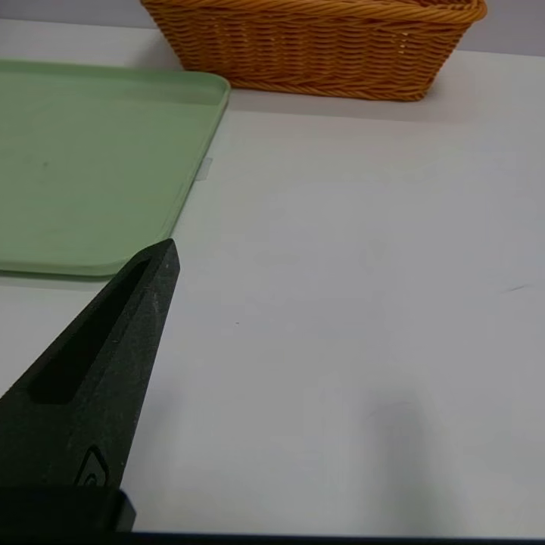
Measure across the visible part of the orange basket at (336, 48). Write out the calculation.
True size ≈ 24.0 cm
Opposite edges: (174, 50), (452, 50)
Size in the image = 452 − 174 = 278 px
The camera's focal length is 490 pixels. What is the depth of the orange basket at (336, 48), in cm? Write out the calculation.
Distance from the camera = focal length × true size ÷ size in the image = 490 × 24.0 ÷ 278 = 42.3 cm
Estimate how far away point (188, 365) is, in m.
0.221
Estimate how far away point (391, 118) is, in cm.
42.5
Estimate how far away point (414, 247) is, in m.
0.294
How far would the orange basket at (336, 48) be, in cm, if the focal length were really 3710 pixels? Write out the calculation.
Distance from the camera = focal length × true size ÷ size in the image = 3710 × 24.0 ÷ 278 = 320.3 cm
